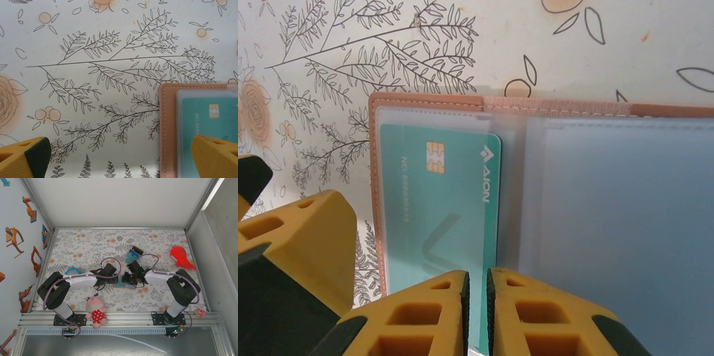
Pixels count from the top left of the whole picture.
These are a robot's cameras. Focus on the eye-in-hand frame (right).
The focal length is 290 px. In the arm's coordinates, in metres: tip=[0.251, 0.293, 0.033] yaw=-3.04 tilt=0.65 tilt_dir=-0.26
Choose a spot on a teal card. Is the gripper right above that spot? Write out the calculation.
Teal card: at (438, 215)
Where the gripper would land: (498, 266)
Error right in the picture ≈ -0.026 m
Error up in the picture ≈ 0.014 m
Picture right, in the arm's axes = (cos(yaw), sin(yaw)) = (cos(-3.04), sin(-3.04)) = (-0.995, -0.101)
Picture up, in the arm's axes = (-sin(yaw), cos(yaw)) = (0.101, -0.995)
Move = error right · picture right + error up · picture up = -0.026 · (-0.995, -0.101) + 0.014 · (0.101, -0.995) = (0.027, -0.011) m
Goal = tip + move = (0.251, 0.293) + (0.027, -0.011) = (0.278, 0.282) m
Distance to move = √(0.027² + (-0.011)²) = 0.029 m
Lined up (within 0.02 m)? 0.029 ≥ 0.02, so no
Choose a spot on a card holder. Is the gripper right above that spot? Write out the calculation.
Card holder: at (595, 215)
Where the gripper would land: (498, 266)
Error right in the picture ≈ 0.030 m
Error up in the picture ≈ 0.024 m
Picture right, in the arm's axes = (cos(yaw), sin(yaw)) = (cos(-3.04), sin(-3.04)) = (-0.995, -0.101)
Picture up, in the arm's axes = (-sin(yaw), cos(yaw)) = (0.101, -0.995)
Move = error right · picture right + error up · picture up = 0.030 · (-0.995, -0.101) + 0.024 · (0.101, -0.995) = (-0.027, -0.027) m
Goal = tip + move = (0.251, 0.293) + (-0.027, -0.027) = (0.224, 0.266) m
Distance to move = √((-0.027)² + (-0.027)²) = 0.038 m
Lined up (within 0.02 m)? 0.038 ≥ 0.02, so no
